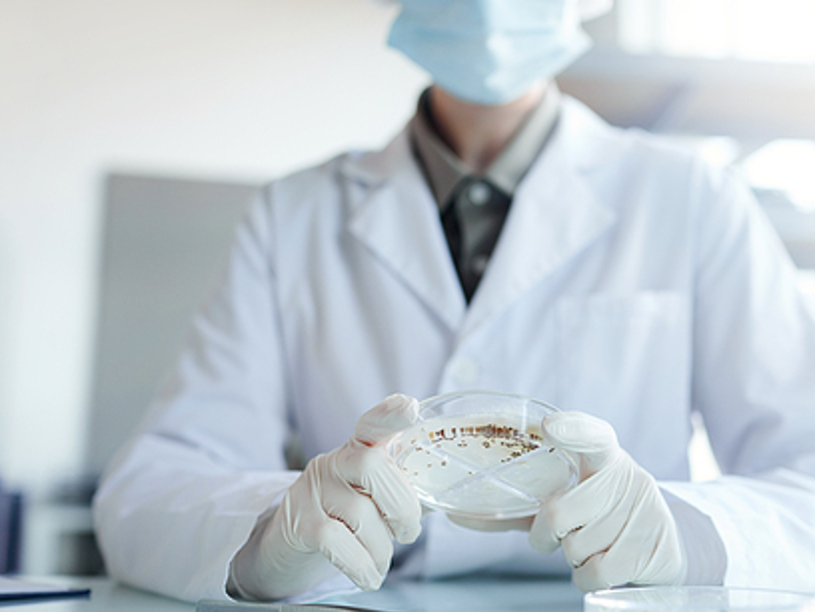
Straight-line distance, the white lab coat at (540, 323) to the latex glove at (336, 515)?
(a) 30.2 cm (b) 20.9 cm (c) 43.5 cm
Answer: (a)
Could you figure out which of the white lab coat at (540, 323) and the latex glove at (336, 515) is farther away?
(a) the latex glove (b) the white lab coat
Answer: (b)
